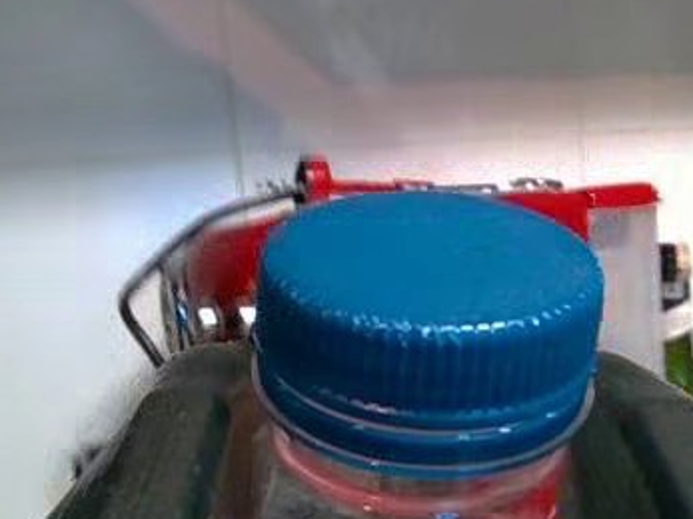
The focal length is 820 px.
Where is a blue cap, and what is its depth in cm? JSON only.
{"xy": [426, 320], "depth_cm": 6.1}
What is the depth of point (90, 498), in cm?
6.5
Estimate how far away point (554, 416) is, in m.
0.07
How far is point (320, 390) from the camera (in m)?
0.07
